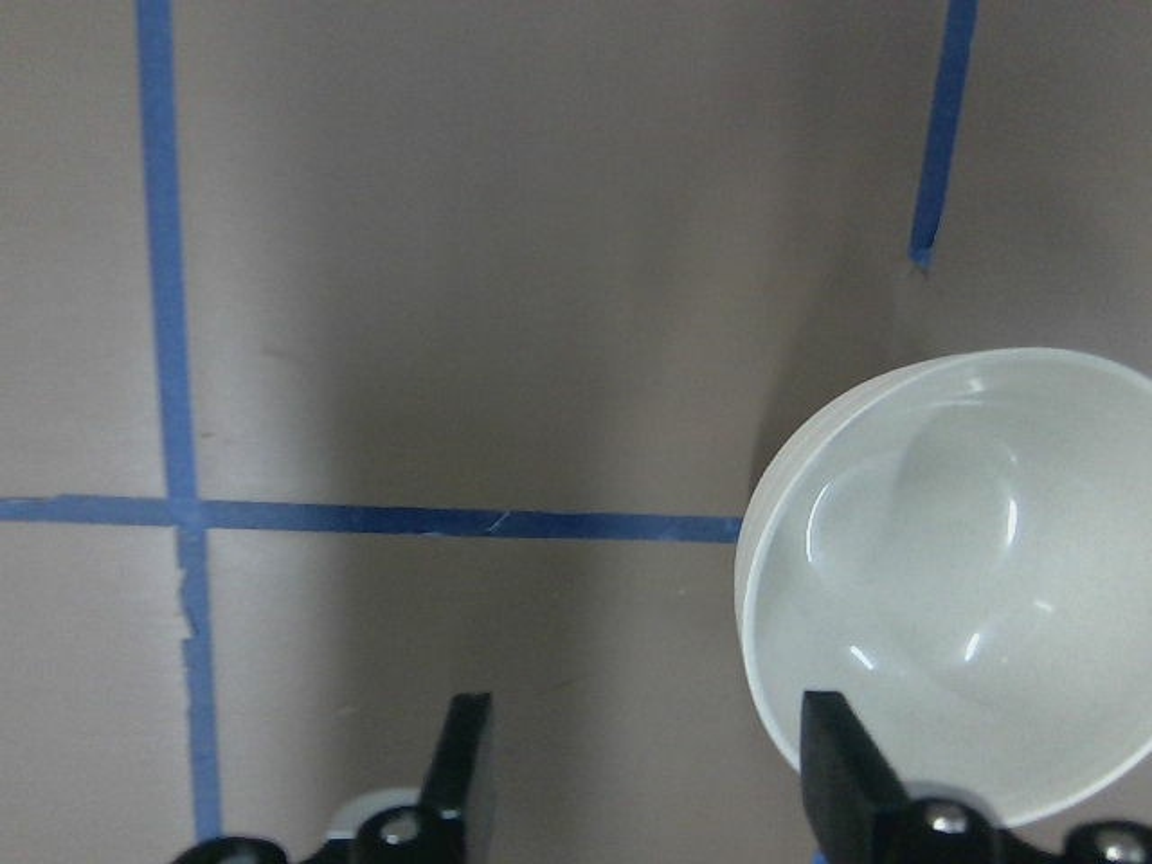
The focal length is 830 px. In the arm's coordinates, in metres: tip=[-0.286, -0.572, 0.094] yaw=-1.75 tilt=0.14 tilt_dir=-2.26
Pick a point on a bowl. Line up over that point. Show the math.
Bowl: pixel (945, 544)
Going straight down, the gripper lands at: (571, 529)
Error right in the image ≈ 0.137 m
Error up in the image ≈ -0.012 m
Image right, in the arm's axes = (cos(yaw), sin(yaw)) = (cos(-1.75), sin(-1.75)) = (-0.178, -0.984)
Image up, in the arm's axes = (-sin(yaw), cos(yaw)) = (0.984, -0.178)
Move = error right × image right + error up × image up = 0.137 × (-0.178, -0.984) + (-0.012) × (0.984, -0.178) = (-0.036, -0.133) m
Target = tip + move = (-0.286, -0.572) + (-0.036, -0.133) = (-0.322, -0.705) m
Distance to move = √((-0.036)² + (-0.133)²) = 0.138 m
Lined up before moving (within 0.02 m)? 0.138 ≥ 0.02, so no
